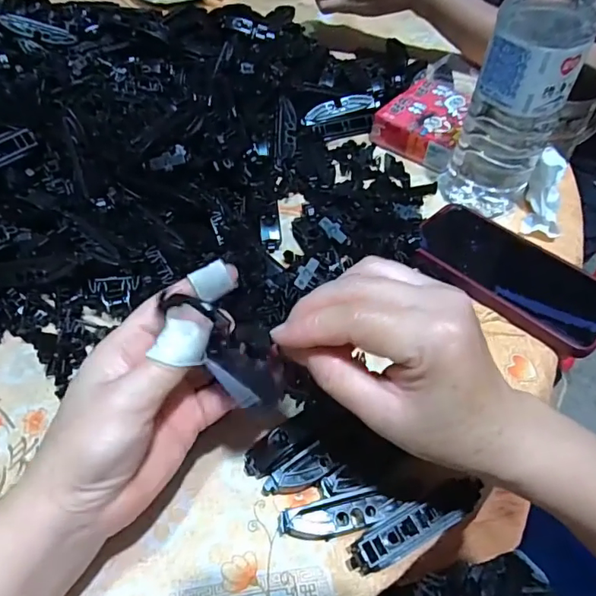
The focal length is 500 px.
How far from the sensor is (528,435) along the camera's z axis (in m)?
0.22

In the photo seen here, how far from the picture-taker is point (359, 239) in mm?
405

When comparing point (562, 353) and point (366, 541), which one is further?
point (562, 353)

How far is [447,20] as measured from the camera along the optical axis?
0.57 metres

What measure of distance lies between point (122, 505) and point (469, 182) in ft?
1.28

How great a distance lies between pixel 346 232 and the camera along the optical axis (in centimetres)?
41.0

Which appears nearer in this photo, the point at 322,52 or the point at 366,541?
the point at 366,541

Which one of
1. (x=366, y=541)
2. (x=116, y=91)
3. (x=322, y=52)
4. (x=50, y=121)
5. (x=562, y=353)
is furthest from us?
(x=322, y=52)

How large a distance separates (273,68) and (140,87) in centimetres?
14.9

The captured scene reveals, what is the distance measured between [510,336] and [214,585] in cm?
25.5

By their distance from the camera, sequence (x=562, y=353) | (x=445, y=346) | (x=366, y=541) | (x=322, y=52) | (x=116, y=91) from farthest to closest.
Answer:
(x=322, y=52) → (x=116, y=91) → (x=562, y=353) → (x=366, y=541) → (x=445, y=346)

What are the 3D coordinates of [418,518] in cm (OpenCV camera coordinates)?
(6.4, 11.7, 26.7)

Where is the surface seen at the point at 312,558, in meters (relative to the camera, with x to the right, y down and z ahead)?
(0.007, 0.139, 0.267)

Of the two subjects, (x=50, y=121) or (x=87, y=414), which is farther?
(x=50, y=121)

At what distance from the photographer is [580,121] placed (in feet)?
1.44

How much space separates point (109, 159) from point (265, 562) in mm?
314

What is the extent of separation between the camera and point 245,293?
0.35 m

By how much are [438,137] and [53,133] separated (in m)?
0.34

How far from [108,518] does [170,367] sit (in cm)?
7.3

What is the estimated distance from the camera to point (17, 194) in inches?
14.70

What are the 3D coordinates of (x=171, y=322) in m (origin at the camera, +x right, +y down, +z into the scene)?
(-0.057, 0.011, 0.226)

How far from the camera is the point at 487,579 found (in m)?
0.90

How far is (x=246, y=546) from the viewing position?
27.0cm
